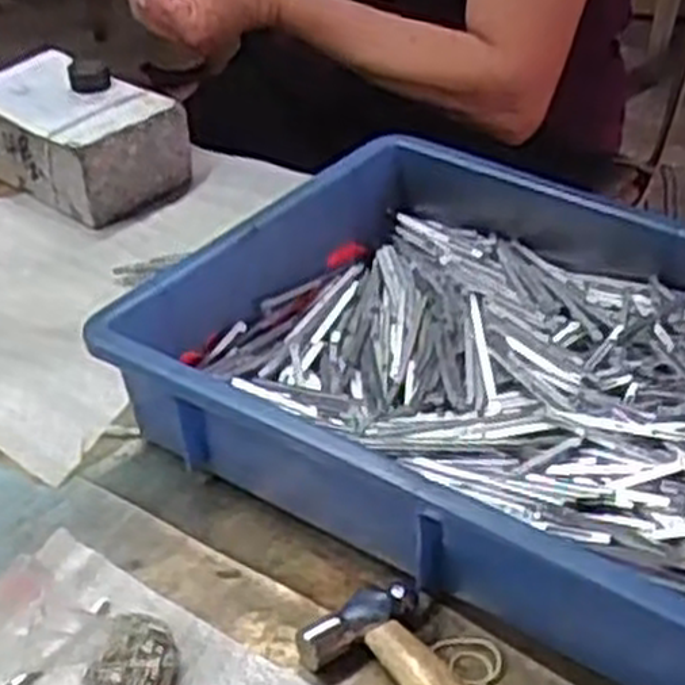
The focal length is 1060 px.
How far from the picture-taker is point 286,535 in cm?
53.5

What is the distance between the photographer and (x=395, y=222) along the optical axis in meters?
0.718

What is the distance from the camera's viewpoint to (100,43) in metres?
2.481

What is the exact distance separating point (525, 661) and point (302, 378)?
0.220m

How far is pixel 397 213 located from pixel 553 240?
105 mm

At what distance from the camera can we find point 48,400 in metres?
0.601

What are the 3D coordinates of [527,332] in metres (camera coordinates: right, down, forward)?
(0.105, -0.004, 0.607)

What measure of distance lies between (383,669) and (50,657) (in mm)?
145

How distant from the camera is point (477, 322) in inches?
24.31

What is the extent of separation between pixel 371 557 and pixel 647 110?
1675 mm

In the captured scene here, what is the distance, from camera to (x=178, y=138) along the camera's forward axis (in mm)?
808

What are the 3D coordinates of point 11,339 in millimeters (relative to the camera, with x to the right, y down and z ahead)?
(-201, 0, 659)

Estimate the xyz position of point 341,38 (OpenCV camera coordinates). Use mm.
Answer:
(0, -226, 853)

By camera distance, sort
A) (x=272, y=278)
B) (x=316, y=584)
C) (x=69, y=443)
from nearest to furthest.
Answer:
(x=316, y=584) < (x=69, y=443) < (x=272, y=278)

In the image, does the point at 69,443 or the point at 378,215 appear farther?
the point at 378,215

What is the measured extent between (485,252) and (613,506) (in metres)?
0.236

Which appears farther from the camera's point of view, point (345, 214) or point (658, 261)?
point (345, 214)

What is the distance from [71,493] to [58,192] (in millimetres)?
296

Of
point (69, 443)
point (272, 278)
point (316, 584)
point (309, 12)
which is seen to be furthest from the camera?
point (309, 12)

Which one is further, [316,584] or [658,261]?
[658,261]

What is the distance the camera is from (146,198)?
795 mm

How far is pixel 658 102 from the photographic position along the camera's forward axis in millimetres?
2022

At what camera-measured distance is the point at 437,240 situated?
0.698 m
